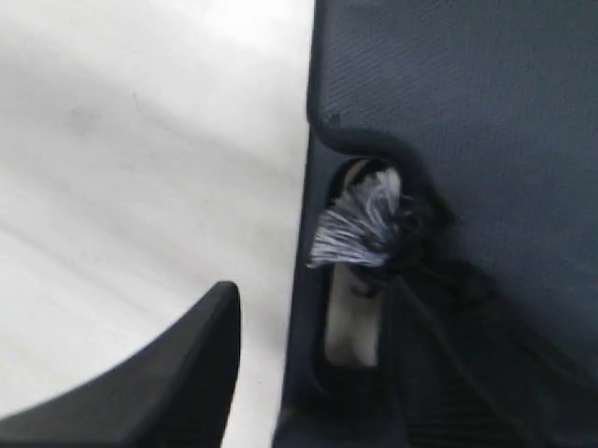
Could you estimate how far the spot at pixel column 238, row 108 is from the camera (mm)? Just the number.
220

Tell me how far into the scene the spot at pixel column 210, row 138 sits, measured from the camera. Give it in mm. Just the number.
226

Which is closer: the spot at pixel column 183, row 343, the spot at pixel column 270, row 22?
spot at pixel column 183, row 343

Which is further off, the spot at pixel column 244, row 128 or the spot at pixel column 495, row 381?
spot at pixel column 244, row 128

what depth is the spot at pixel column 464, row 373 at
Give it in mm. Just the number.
72

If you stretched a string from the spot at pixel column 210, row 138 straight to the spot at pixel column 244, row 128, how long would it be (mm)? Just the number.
18

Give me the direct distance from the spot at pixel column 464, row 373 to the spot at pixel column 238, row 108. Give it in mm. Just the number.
174

